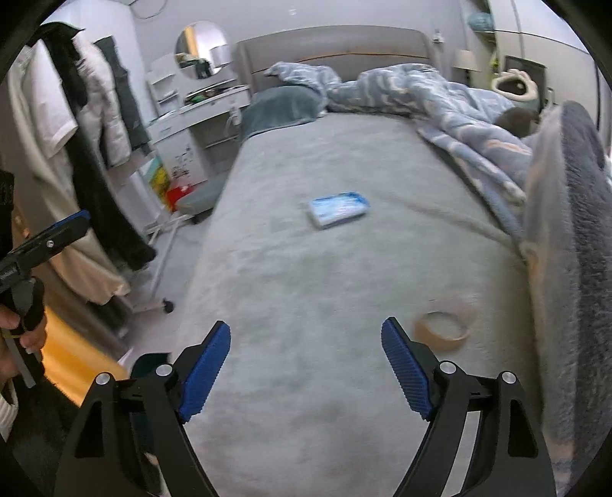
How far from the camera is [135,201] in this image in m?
1.146

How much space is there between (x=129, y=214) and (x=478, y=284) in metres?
1.592

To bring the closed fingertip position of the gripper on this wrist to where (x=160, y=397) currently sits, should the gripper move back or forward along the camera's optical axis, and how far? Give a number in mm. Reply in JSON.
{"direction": "back", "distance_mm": 77}

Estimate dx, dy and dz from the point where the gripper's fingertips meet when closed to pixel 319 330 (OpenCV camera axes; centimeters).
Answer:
(1.2, 2.9, 7.6)

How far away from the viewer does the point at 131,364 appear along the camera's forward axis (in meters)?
0.675

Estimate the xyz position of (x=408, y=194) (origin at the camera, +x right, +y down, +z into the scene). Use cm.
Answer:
(16.4, -10.0, 33.8)

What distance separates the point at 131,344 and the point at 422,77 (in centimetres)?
152.8

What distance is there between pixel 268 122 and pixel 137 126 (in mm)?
622

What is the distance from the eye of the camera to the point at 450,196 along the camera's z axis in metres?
0.316

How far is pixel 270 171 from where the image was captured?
507mm

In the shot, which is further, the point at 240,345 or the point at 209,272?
the point at 209,272

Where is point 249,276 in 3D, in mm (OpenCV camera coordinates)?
(-67, 22, 275)

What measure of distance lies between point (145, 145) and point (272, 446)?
1.215m

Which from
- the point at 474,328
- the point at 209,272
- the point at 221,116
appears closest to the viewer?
the point at 474,328

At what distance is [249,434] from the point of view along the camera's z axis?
0.143m

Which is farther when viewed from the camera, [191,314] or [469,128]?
[469,128]

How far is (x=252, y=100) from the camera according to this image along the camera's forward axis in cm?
121.3

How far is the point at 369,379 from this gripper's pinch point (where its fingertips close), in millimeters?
84

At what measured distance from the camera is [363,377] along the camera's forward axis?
0.165 meters

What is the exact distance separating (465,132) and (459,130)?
2.1 centimetres

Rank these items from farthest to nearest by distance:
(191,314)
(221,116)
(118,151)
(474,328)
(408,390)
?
(221,116) → (118,151) → (191,314) → (474,328) → (408,390)

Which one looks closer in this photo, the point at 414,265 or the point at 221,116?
the point at 414,265

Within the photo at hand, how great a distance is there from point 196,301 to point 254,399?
155mm

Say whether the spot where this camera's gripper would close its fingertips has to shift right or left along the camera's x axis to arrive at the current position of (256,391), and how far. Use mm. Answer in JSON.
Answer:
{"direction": "left", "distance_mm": 42}

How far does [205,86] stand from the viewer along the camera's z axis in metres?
1.331

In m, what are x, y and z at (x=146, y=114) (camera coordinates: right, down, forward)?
(-1.193, -1.079, 1.213)

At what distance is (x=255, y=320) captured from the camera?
0.743 feet
